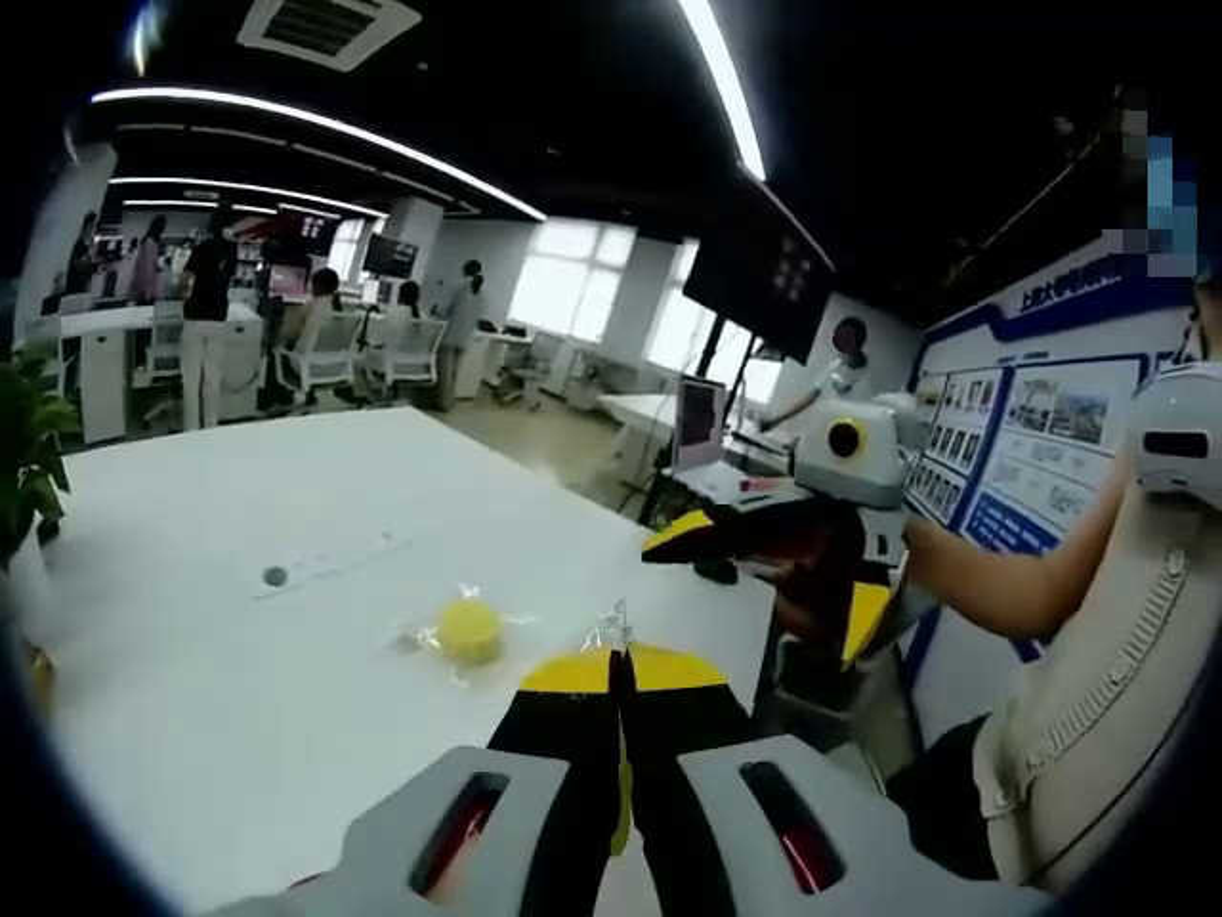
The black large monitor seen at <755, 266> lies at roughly 83.8 cm from the camera.
